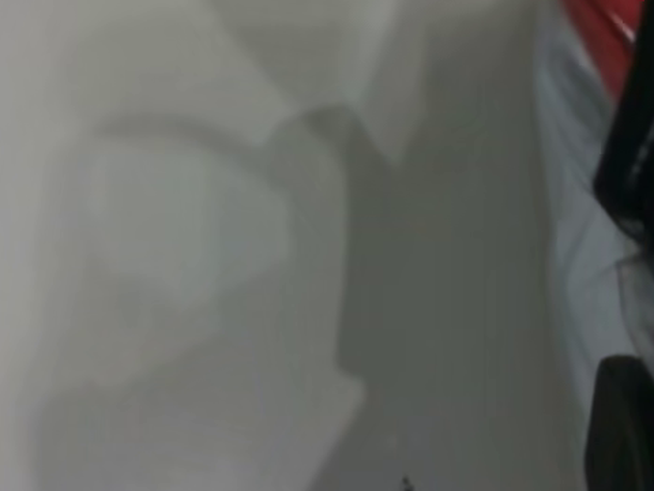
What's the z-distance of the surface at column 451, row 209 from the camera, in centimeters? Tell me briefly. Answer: The surface at column 451, row 209 sits about 22.5 cm away.
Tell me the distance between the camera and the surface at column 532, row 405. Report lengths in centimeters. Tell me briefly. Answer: Close to 20.9 cm.
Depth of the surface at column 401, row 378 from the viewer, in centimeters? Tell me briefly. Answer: Approximately 20.3 cm.
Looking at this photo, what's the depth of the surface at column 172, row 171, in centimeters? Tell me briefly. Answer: 20.6 cm.
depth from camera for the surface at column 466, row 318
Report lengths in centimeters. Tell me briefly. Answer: It's roughly 21.4 cm from the lens.
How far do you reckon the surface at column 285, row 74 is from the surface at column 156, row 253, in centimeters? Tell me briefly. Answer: 6.3 cm
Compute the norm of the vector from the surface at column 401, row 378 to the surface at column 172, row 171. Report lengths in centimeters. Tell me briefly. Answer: Roughly 7.6 cm in a straight line.
